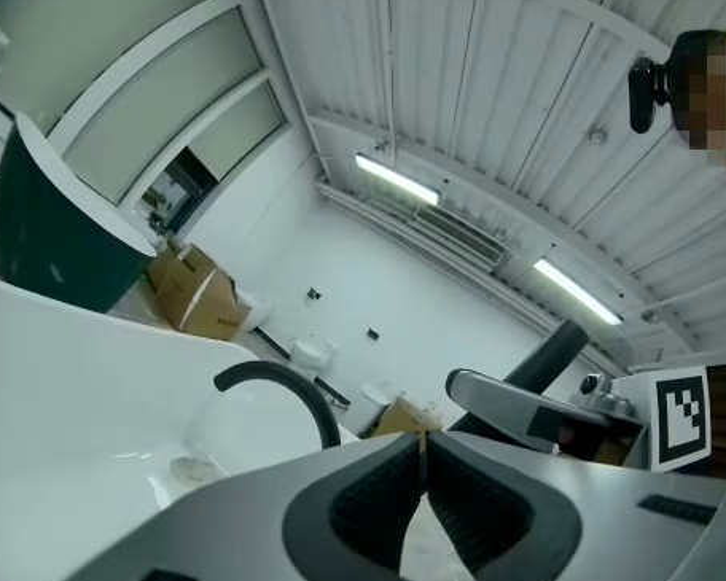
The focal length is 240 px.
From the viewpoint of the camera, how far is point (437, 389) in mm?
3054

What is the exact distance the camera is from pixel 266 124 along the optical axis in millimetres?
2957

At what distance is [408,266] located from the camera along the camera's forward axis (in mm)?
3729

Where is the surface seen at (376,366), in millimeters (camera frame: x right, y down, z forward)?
(170, 1093, 3342)

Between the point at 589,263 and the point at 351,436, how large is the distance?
2506 mm

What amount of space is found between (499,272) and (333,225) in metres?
2.897

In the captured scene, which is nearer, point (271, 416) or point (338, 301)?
point (271, 416)

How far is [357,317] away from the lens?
3.635m

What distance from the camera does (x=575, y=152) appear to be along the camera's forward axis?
1.253 m

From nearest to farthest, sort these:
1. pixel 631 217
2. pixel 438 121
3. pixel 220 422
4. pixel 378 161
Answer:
pixel 220 422 → pixel 631 217 → pixel 438 121 → pixel 378 161

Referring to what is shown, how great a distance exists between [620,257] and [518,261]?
1356 millimetres

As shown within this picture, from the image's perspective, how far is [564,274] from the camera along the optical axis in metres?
1.858

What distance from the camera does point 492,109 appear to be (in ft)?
4.995

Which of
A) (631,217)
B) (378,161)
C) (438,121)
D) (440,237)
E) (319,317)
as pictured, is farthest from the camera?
(319,317)

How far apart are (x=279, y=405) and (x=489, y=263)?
286.5 cm

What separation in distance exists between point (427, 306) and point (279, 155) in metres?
3.056

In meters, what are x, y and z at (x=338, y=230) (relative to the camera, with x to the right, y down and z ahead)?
(-0.440, -1.044, 4.200)

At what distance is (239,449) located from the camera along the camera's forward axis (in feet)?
2.855

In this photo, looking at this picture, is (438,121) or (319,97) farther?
(319,97)

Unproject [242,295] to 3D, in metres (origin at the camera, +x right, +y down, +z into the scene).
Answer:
(-1.642, 0.047, 3.254)

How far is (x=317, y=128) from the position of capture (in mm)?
3148

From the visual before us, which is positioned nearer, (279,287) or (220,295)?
(220,295)

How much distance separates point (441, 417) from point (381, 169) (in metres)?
3.192
